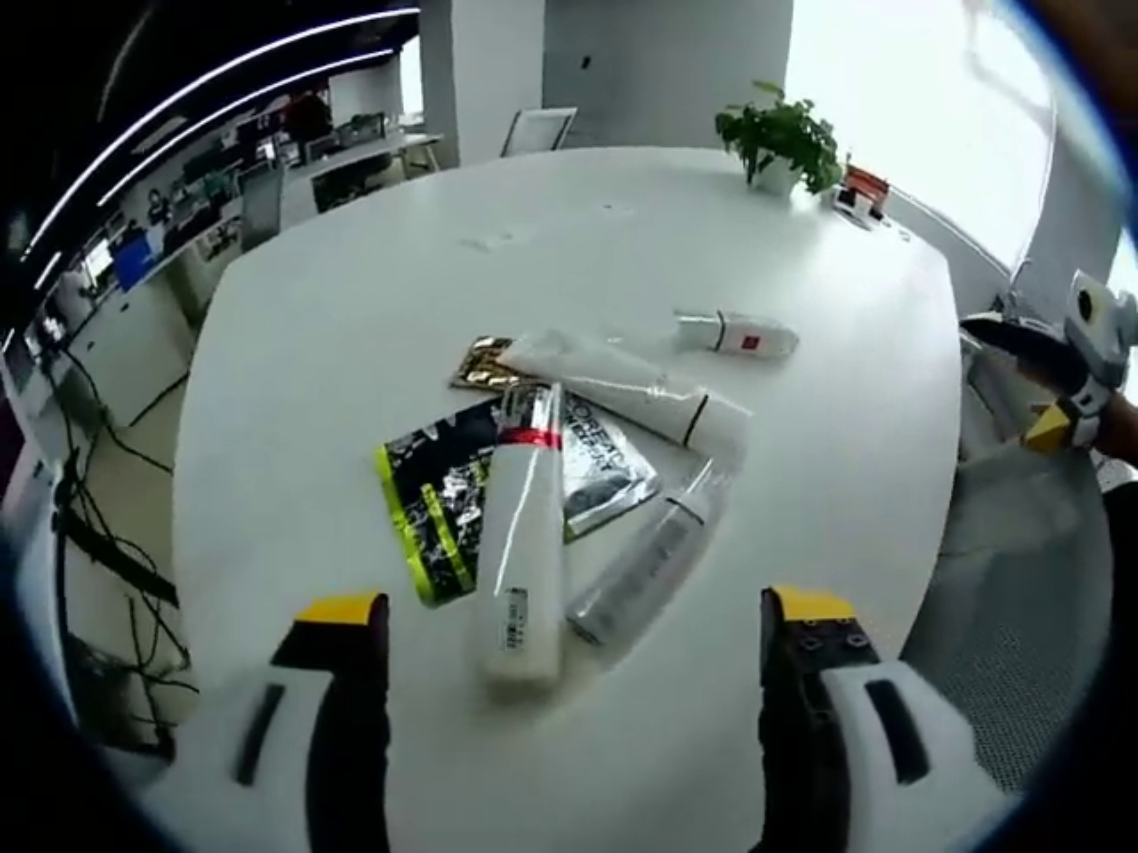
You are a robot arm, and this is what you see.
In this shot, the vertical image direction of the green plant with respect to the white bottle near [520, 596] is up.
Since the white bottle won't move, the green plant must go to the left in the image to meet it.
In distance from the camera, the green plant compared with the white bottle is farther.
